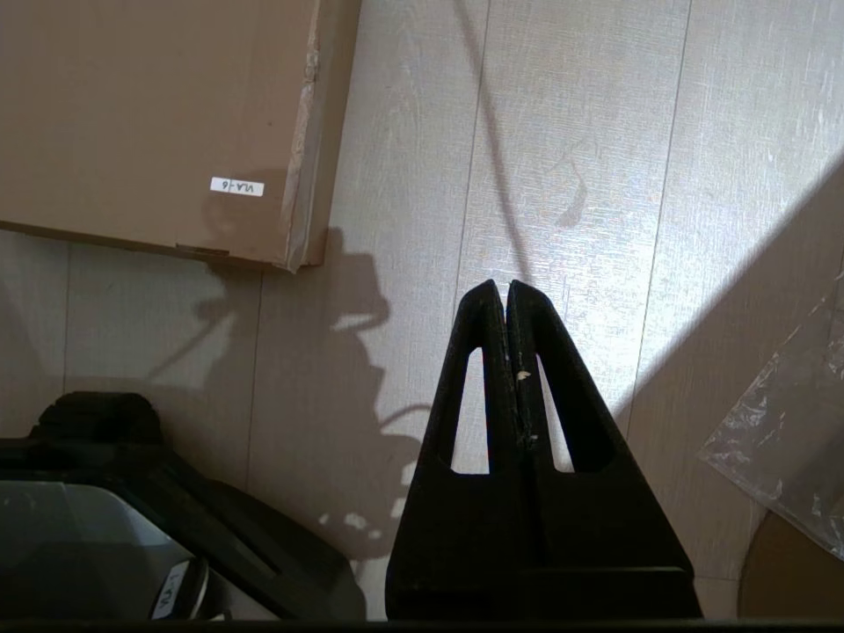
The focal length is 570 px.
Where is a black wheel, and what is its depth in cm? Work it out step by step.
Pixel: (92, 416)
Opposite edges: (41, 416), (159, 418)
Apparent size = √((159 - 41)² + (418 - 416)²) = 118 px
True size ≈ 10.7 cm
Distance from the camera = focal length · true size / apparent size = 570 · 10.7 / 118 = 51.7 cm
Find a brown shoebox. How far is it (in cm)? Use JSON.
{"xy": [112, 121], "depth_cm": 42.8}
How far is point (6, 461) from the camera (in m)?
0.393
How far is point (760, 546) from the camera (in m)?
0.613
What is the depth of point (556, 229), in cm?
58.0
